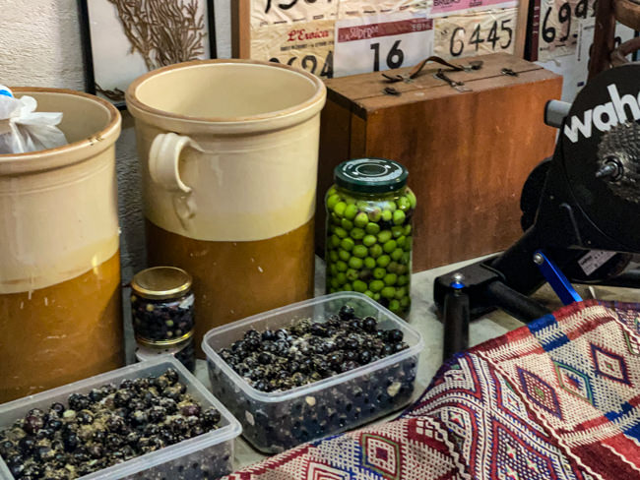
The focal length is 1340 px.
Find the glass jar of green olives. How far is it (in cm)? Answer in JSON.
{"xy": [370, 231], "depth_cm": 212.8}
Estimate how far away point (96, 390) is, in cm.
190.6
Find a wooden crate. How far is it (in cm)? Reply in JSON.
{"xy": [446, 149], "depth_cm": 229.5}
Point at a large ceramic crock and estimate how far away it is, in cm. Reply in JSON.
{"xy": [230, 180], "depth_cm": 197.7}
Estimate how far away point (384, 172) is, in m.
2.140
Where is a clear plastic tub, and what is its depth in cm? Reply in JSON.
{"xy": [322, 394], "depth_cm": 192.5}
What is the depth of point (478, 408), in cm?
182.8
